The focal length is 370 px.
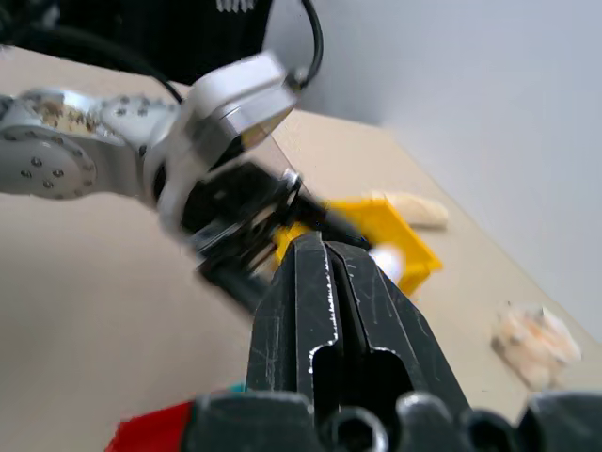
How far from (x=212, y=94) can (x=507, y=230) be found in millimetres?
657

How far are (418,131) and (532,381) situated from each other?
0.540 metres

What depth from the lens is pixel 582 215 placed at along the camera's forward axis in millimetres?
575

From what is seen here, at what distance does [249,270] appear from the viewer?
0.190 m

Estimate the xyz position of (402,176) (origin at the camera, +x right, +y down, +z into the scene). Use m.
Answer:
(0.212, -0.098, 0.761)

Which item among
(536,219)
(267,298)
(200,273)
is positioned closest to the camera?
(267,298)

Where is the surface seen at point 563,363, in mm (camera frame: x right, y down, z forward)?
(316, 164, 439)

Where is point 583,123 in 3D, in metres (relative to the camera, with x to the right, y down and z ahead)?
(0.443, -0.157, 0.575)

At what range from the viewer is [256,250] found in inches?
8.27

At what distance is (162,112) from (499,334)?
44.2 cm

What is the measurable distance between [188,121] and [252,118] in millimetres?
33

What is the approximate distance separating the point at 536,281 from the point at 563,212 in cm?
12.1

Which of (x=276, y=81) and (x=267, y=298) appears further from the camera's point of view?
(x=276, y=81)

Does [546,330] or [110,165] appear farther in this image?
[546,330]

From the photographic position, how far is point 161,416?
0.229 metres

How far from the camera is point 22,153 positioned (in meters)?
0.218

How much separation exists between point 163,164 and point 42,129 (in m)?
0.072

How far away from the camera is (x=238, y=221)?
0.190m

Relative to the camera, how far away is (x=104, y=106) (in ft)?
0.750

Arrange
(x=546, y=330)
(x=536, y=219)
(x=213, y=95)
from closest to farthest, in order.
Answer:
1. (x=213, y=95)
2. (x=546, y=330)
3. (x=536, y=219)

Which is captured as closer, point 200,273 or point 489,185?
point 200,273

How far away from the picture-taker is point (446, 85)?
75.4 centimetres

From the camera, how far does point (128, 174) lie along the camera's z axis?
23.5 centimetres
